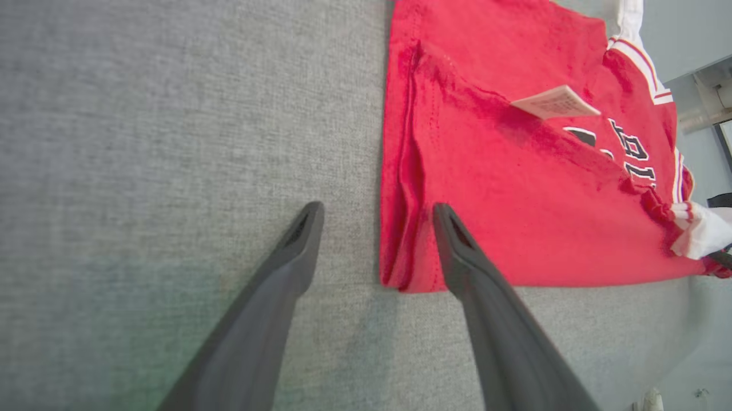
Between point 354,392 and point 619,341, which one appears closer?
point 354,392

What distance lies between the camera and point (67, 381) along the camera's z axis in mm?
66

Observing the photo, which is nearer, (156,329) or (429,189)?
(156,329)

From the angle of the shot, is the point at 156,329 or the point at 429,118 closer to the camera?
the point at 156,329

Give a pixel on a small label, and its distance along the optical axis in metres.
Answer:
(555,103), 0.146 metres

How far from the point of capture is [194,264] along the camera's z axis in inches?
3.26

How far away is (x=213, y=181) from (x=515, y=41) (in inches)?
8.03

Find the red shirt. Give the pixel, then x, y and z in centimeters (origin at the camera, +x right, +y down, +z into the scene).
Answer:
[514,200], at (8.3, 0.2, 15.3)

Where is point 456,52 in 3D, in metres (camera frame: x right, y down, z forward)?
(0.049, -0.078, 0.150)

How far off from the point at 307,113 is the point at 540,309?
160 mm

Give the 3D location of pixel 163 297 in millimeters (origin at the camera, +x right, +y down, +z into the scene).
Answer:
(-58, 29, 78)

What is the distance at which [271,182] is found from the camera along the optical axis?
0.318ft

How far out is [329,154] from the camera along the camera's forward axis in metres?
0.109

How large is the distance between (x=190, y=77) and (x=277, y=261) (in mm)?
69

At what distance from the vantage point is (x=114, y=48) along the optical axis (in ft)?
0.272

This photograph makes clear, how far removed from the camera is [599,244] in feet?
0.609

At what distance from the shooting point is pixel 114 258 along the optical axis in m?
0.074

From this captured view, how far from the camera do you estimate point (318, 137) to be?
10.8 centimetres

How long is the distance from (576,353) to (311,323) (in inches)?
6.78
